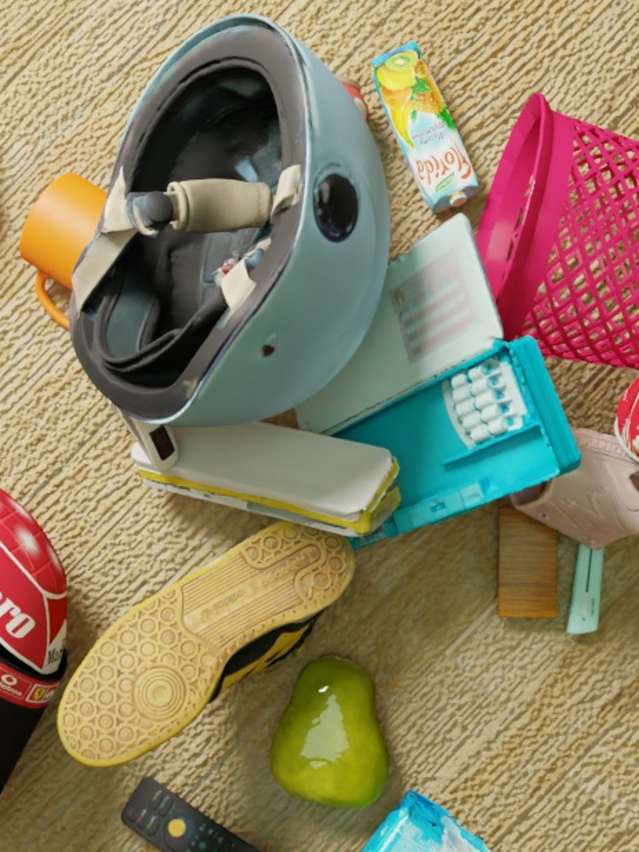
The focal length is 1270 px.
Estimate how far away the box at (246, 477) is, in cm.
90.7
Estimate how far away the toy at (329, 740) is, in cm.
93.7
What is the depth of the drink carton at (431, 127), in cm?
96.3
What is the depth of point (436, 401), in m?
0.859
